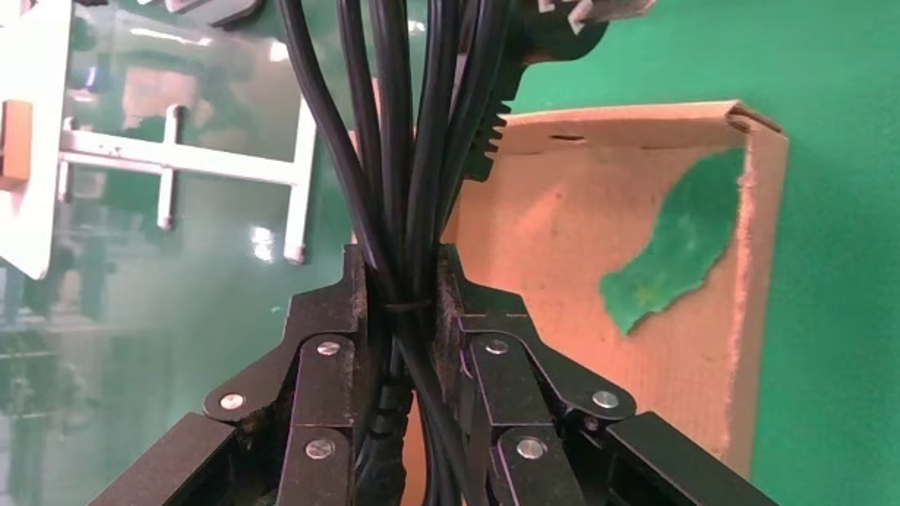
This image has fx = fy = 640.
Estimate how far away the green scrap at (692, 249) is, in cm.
27.6
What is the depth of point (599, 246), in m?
0.32
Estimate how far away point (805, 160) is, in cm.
25.6
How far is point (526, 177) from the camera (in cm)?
35.2
